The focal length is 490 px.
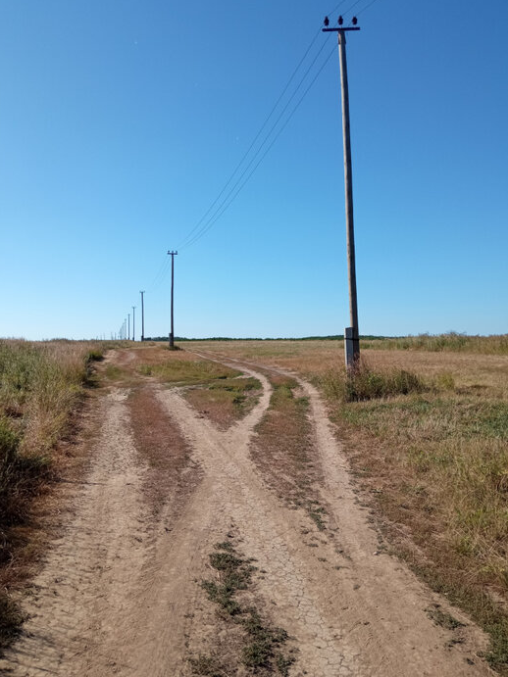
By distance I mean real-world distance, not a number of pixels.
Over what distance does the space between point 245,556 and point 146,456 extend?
13.9 feet

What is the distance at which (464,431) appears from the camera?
8981 mm

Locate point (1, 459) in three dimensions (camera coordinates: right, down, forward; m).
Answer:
(-3.30, 1.58, 6.36)

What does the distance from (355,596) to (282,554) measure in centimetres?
93

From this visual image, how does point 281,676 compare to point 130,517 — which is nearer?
point 281,676

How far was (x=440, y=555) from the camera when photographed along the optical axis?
4729mm

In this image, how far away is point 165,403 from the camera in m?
14.6

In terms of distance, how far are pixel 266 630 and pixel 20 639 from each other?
5.56 feet

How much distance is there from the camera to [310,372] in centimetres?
2270

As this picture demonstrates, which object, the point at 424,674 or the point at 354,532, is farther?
the point at 354,532

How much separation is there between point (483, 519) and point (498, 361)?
91.3ft

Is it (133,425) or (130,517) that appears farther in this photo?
(133,425)

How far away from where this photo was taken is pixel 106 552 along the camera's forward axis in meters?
4.76

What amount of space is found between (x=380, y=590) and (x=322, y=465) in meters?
3.95

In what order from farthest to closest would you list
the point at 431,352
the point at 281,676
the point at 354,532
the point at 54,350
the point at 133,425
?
the point at 431,352 → the point at 54,350 → the point at 133,425 → the point at 354,532 → the point at 281,676

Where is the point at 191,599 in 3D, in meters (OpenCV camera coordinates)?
(-0.50, 2.10, 3.90)

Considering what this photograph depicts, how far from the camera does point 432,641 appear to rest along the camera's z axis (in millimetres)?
3417

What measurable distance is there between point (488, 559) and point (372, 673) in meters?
1.81

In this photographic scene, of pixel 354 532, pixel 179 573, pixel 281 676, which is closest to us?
pixel 281 676

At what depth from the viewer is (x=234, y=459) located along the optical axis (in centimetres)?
835

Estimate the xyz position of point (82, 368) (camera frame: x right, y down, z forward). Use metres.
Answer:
(-7.54, 1.35, 21.40)

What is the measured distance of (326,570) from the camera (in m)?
4.44

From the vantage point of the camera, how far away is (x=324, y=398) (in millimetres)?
15248
